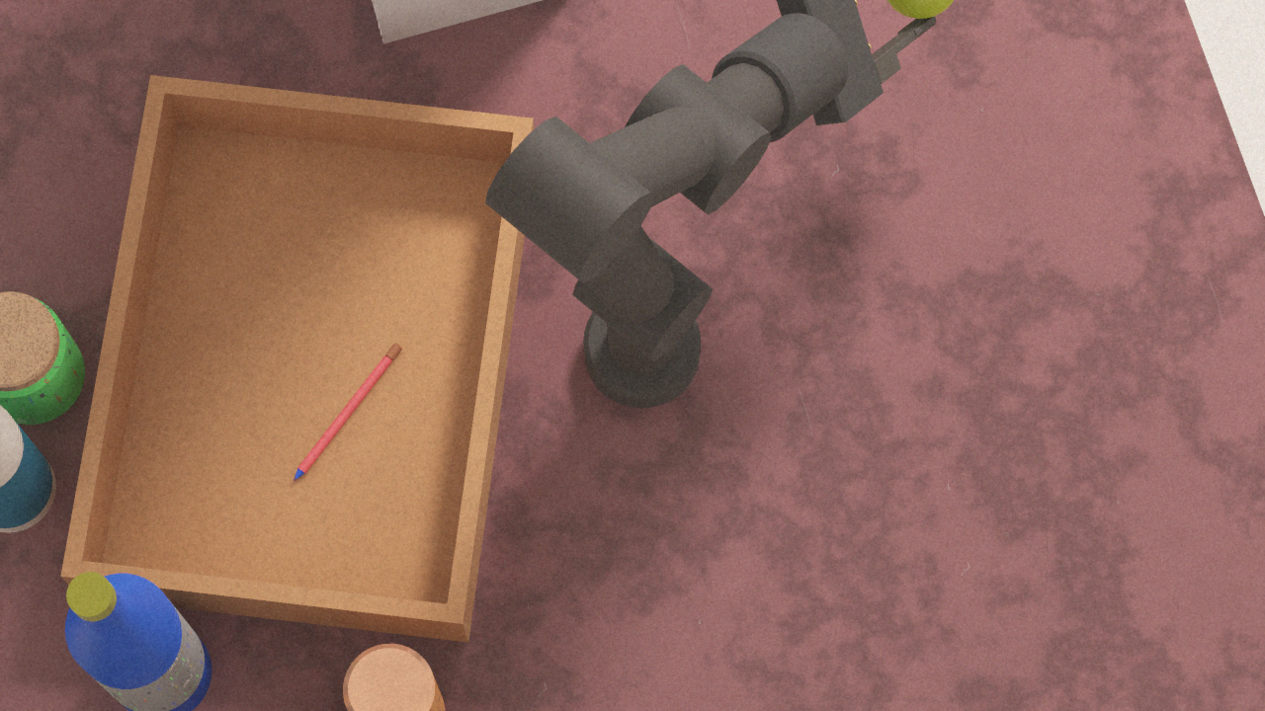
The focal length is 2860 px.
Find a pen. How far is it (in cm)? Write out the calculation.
Pixel: (348, 410)
Endpoints: (293, 480), (398, 345)
Size in the image = √((398 − 293)² + (480 − 345)²) = 171 px
True size ≈ 13.3 cm
Depth = focal length × true size / size in the image = 2860 × 13.3 / 171 = 222.4 cm
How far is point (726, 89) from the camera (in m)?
1.923
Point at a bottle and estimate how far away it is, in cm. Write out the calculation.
Pixel: (135, 643)
Endpoints: (96, 680), (172, 605)
Size in the image = √((172 − 96)² + (680 − 605)²) = 107 px
True size ≈ 7.3 cm
Depth = focal length × true size / size in the image = 2860 × 7.3 / 107 = 195.1 cm
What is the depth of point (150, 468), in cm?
221.2
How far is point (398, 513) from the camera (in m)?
2.202
